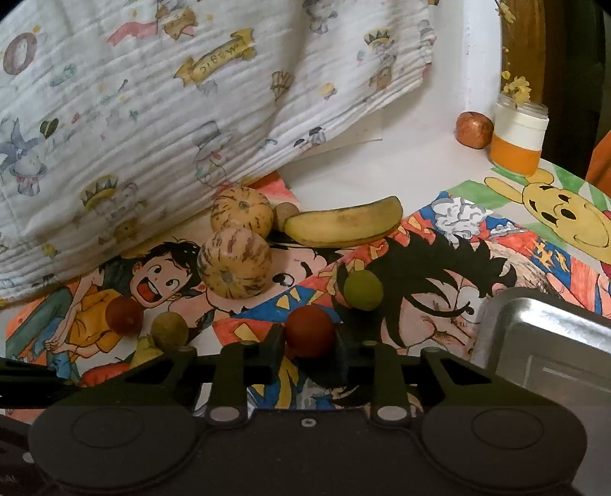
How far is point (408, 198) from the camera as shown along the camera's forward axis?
0.279m

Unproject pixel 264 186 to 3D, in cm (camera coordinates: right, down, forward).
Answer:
(-4.5, -8.0, 28.9)

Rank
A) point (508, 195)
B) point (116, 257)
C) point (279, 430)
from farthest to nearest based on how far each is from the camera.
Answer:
point (508, 195) > point (116, 257) > point (279, 430)

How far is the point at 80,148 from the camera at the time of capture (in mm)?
154

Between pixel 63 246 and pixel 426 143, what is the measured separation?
1.563ft

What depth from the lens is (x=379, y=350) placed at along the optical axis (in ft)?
0.293

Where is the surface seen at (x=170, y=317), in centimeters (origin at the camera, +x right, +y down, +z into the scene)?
(-8.9, 3.5, 16.9)

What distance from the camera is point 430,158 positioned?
0.346 metres

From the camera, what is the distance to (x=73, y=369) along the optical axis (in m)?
0.158

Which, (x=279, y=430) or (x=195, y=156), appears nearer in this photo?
(x=279, y=430)

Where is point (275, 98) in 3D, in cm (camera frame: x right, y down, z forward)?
(-2.9, -14.9, 22.6)

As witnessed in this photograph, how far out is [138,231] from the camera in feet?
0.741

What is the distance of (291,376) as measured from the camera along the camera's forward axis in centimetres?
15.4

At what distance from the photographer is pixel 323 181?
315mm

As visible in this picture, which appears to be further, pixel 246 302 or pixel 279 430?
pixel 246 302

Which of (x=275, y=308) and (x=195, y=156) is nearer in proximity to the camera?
(x=275, y=308)

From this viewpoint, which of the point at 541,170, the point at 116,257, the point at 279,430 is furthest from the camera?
the point at 541,170

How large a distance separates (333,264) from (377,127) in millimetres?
222

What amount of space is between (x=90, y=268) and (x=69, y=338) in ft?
0.239

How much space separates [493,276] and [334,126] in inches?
8.22

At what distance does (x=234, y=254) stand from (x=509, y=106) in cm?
37.2

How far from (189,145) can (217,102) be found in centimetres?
4.3

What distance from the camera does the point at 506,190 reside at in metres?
0.278
